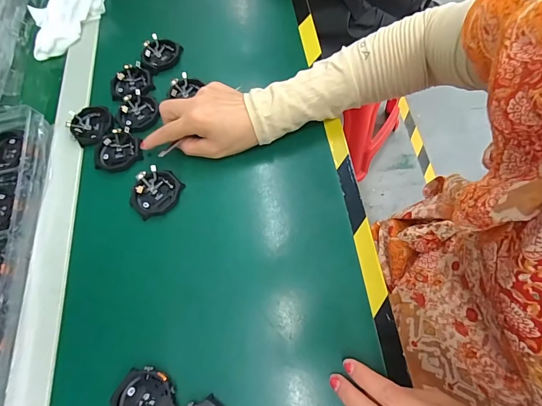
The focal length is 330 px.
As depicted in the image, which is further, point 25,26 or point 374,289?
point 25,26

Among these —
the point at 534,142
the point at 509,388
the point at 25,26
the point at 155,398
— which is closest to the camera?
the point at 534,142

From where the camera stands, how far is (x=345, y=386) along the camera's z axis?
0.837ft

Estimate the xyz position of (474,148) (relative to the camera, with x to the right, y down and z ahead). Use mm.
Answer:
(707, -191, 1152)

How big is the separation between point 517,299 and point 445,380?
203 mm

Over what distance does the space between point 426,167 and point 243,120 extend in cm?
102.1

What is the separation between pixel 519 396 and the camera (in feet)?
1.022

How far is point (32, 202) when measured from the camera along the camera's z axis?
0.357 meters

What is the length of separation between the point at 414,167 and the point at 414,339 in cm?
91.3

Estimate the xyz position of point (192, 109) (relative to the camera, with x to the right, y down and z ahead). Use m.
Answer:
(-0.079, -0.094, 0.331)

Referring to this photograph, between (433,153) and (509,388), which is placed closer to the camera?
(509,388)

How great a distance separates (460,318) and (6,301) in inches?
17.66

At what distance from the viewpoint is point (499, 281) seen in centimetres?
23.4

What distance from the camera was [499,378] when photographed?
0.320 metres

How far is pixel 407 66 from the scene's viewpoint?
332mm

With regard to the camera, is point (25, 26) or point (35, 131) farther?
point (25, 26)

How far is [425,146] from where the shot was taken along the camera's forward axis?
48.02 inches

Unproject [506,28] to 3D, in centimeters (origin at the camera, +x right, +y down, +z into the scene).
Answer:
(11.3, -8.4, 15.9)

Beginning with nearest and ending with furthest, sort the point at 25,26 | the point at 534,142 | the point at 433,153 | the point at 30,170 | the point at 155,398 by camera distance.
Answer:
the point at 534,142 < the point at 155,398 < the point at 30,170 < the point at 25,26 < the point at 433,153

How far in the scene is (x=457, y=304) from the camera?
0.351 metres

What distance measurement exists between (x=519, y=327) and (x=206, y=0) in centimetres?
59.3

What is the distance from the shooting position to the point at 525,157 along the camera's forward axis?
21.4 cm

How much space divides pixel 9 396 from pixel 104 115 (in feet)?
0.990
